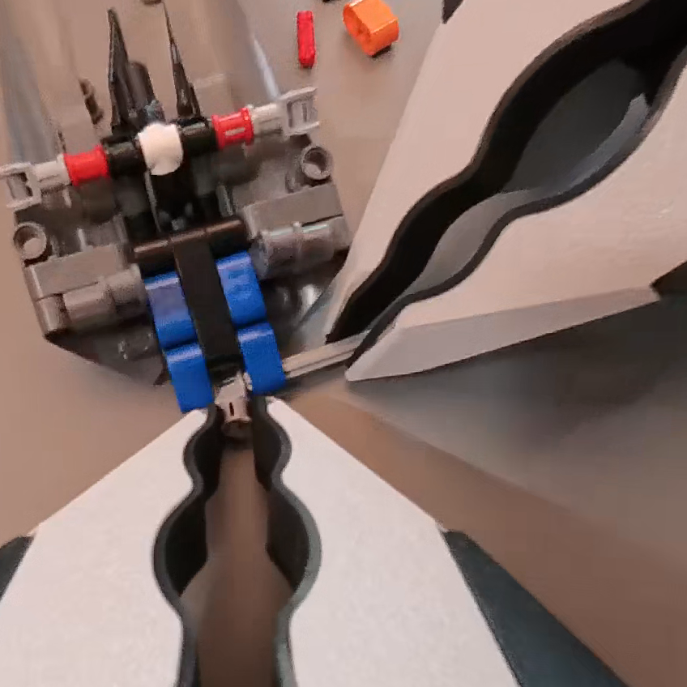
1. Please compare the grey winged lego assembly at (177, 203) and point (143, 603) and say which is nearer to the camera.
Point (143, 603)
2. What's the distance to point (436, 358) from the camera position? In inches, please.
5.6 inches
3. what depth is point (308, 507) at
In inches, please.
3.8 inches
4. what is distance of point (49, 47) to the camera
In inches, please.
5.6 inches
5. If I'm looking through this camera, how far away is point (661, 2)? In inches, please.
4.6 inches
